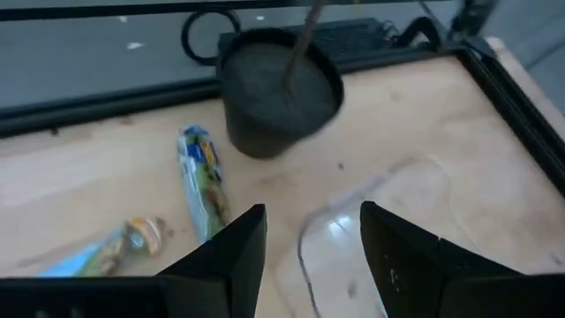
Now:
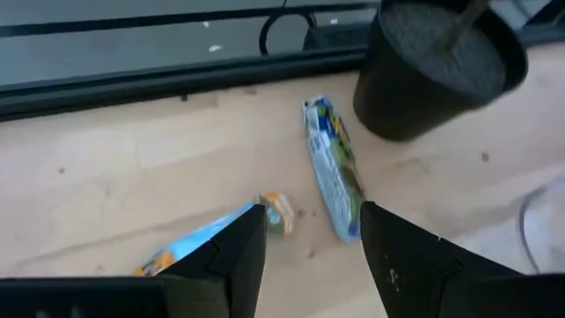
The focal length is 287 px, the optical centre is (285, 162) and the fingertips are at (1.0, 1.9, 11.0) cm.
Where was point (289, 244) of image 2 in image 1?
[156, 261]
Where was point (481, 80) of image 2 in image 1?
[312, 112]
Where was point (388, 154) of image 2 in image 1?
[256, 171]
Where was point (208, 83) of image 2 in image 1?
[79, 117]
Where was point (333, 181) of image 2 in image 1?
[198, 202]
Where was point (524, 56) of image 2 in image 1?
[342, 88]
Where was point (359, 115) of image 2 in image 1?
[231, 138]
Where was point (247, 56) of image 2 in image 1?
[126, 87]
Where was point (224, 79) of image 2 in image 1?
[96, 113]
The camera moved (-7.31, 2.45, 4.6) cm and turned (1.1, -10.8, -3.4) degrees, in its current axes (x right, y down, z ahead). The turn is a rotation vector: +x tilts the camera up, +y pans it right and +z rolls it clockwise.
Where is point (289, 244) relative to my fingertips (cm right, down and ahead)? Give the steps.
Same point in image 1: (156, 261)
Lens distortion: small
Corrected for the turn = (156, 261) rotated by (-1.1, 10.8, 3.4) degrees = (211, 255)
Parallax in x = 211 - 289 = -78 px
Pixels from centre = 211 - 285 = -74 px
Depth = (focal length * move right - pixels from centre * move ahead) / parallax = (287 * (-7.31) - (-74) * 4.6) / (-78) = (-2097.97 - (-340.4)) / (-78) = -1757.57 / (-78) = 22.5 cm
Right of the camera = (x - centre x) * depth / focal length = (289 - 285) * 22.5 / 287 = 0.3 cm
Down from the camera = (y - centre y) * depth / focal length = (244 - 162) * 22.5 / 287 = 6.4 cm
From the fingertips = (right, down, depth) - fingertips = (0.3, 6.4, 22.5) - (1.0, 1.9, 11.0) = (-0.7, 4.5, 11.5) cm
If I closed now, would that point be between the fingertips? no
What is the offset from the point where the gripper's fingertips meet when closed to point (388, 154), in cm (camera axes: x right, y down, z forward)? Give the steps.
Same point in image 1: (256, 171)
Lens distortion: small
Corrected for the turn = (256, 171) rotated by (-1.1, 10.8, 3.4) degrees = (310, 176)
Parallax in x = 310 - 388 = -78 px
Pixels from centre = 310 - 285 = 25 px
Depth = (focal length * move right - pixels from centre * move ahead) / parallax = (287 * (-7.31) - 25 * 4.6) / (-78) = (-2097.97 - 115) / (-78) = -2212.97 / (-78) = 28.4 cm
Right of the camera ~ 10.4 cm
Down from the camera ~ -0.8 cm
From the fingertips = (right, down, depth) - fingertips = (10.4, -0.8, 28.4) - (1.0, 1.9, 11.0) = (9.4, -2.7, 17.4) cm
If I closed now, would that point be between the fingertips? no
